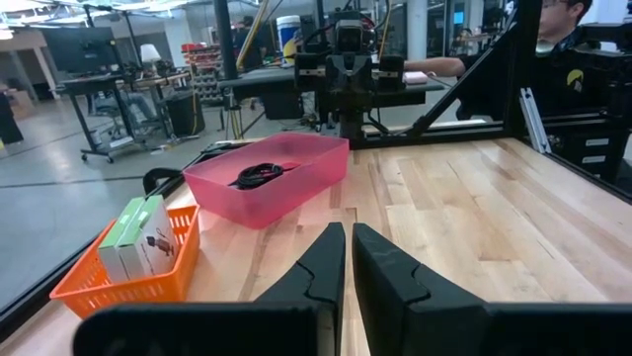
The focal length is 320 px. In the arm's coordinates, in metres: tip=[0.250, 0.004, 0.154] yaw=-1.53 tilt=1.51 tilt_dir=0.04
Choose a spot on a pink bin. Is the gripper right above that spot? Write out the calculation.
Pink bin: pixel (281, 198)
Where the gripper would land: below the image
Error right in the image ≈ -0.080 m
Error up in the image ≈ 0.331 m
Image right, in the arm's axes = (cos(yaw), sin(yaw)) = (cos(-1.53), sin(-1.53)) = (0.041, -0.999)
Image up, in the arm's axes = (-sin(yaw), cos(yaw)) = (0.999, 0.041)
Move = error right × image right + error up × image up = -0.080 × (0.041, -0.999) + 0.331 × (0.999, 0.041) = (0.327, 0.093) m
New position = tip + move = (0.250, 0.004) + (0.327, 0.093) = (0.577, 0.097) m
Length of the move = √(0.327² + 0.093²) = 0.340 m
Lined up (within 0.02 m)? 0.340 ≥ 0.02, so no
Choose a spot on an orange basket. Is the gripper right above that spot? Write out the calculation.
Orange basket: pixel (149, 285)
Where the gripper would land: below the image
Error right in the image ≈ -0.194 m
Error up in the image ≈ 0.155 m
Image right, in the arm's axes = (cos(yaw), sin(yaw)) = (cos(-1.53), sin(-1.53)) = (0.041, -0.999)
Image up, in the arm's axes = (-sin(yaw), cos(yaw)) = (0.999, 0.041)
Move = error right × image right + error up × image up = -0.194 × (0.041, -0.999) + 0.155 × (0.999, 0.041) = (0.147, 0.200) m
New position = tip + move = (0.250, 0.004) + (0.147, 0.200) = (0.397, 0.204) m
Length of the move = √(0.147² + 0.200²) = 0.248 m
Lined up (within 0.02 m)? 0.248 ≥ 0.02, so no
